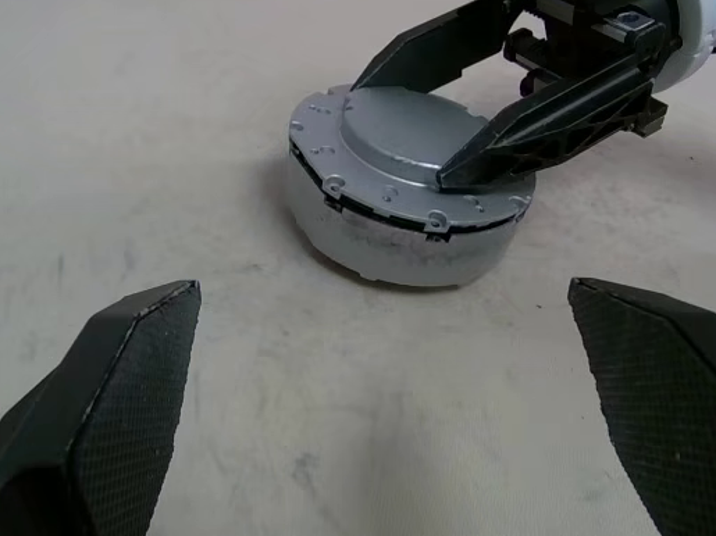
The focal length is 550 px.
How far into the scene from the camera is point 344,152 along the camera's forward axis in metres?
0.188

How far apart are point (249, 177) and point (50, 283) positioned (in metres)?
0.094

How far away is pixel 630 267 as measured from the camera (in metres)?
0.254

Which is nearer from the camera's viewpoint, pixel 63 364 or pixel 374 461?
pixel 63 364

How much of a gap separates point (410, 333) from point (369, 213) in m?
0.049

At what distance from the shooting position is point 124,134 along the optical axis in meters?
0.241

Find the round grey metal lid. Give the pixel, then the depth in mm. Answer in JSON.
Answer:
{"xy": [415, 153], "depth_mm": 182}

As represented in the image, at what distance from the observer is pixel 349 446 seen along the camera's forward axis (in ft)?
0.542

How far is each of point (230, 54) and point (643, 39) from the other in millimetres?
222

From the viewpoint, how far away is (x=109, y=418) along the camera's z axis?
0.208ft

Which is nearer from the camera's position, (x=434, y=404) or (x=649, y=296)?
(x=649, y=296)

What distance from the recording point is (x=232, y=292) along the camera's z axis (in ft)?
0.640

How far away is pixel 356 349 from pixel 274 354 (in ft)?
0.092

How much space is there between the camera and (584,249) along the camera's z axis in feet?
0.845

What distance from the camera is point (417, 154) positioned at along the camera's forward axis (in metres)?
0.182

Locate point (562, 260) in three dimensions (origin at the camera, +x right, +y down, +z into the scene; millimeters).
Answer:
(89, -3, 246)

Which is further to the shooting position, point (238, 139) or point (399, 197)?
point (238, 139)

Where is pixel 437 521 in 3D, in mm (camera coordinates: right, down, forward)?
(22, 71, 156)
